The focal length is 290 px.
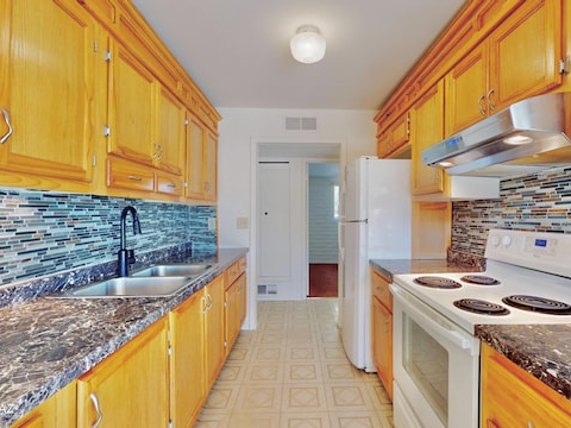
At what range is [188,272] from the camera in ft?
6.89

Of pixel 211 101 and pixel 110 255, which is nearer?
pixel 110 255

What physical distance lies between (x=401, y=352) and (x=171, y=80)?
214cm

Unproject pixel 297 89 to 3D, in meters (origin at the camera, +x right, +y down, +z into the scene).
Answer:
(0.12, -1.08, 2.55)

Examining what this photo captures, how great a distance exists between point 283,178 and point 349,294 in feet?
7.11

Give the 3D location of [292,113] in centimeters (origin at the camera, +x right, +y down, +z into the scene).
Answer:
(8, -103, 303)

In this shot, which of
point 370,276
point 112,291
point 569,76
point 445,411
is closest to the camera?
point 569,76

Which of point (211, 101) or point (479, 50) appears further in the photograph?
point (211, 101)

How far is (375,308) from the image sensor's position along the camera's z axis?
6.74 feet

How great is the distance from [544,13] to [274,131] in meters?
2.32

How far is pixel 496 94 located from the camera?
3.99ft

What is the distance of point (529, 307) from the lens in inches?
38.2

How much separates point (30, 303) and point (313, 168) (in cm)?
532

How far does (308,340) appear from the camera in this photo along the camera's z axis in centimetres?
277

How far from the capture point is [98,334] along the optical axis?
89cm

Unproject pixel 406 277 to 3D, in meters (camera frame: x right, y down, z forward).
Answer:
(0.65, 0.34, 1.53)

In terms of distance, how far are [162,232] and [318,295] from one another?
2587 millimetres

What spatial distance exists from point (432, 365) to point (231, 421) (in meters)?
1.23

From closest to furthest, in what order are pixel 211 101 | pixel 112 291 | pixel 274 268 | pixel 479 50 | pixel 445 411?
1. pixel 445 411
2. pixel 479 50
3. pixel 112 291
4. pixel 211 101
5. pixel 274 268

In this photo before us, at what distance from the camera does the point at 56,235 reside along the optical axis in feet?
4.73

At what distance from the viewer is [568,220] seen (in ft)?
3.91

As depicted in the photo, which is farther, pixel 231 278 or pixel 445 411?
pixel 231 278

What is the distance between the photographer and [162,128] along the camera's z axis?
184 centimetres
